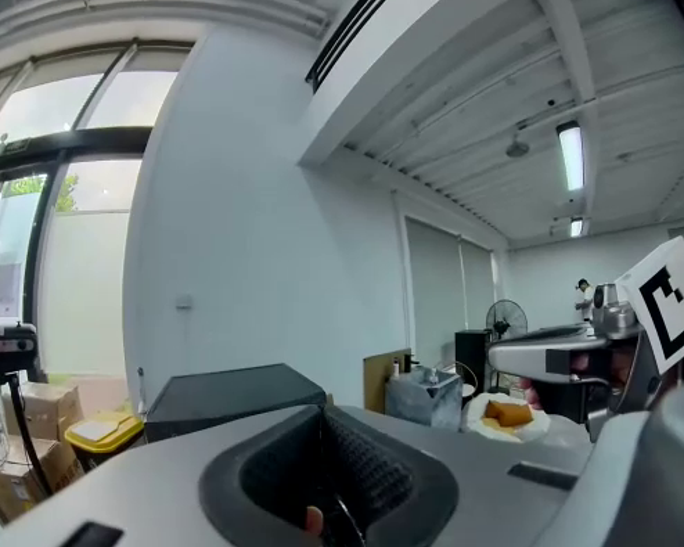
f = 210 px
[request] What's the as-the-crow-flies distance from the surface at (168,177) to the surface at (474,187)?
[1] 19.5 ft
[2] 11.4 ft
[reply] [2]
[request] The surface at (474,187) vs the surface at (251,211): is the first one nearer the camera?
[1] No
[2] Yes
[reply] [1]
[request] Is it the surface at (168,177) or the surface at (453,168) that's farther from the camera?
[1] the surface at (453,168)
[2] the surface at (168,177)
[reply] [1]
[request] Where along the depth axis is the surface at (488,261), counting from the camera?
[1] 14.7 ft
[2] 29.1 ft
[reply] [1]
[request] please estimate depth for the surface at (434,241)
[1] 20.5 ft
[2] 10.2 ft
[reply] [2]
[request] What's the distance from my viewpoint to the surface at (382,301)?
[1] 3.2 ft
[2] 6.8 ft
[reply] [2]
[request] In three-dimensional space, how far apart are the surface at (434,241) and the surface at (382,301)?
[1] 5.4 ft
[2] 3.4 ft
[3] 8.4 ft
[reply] [1]
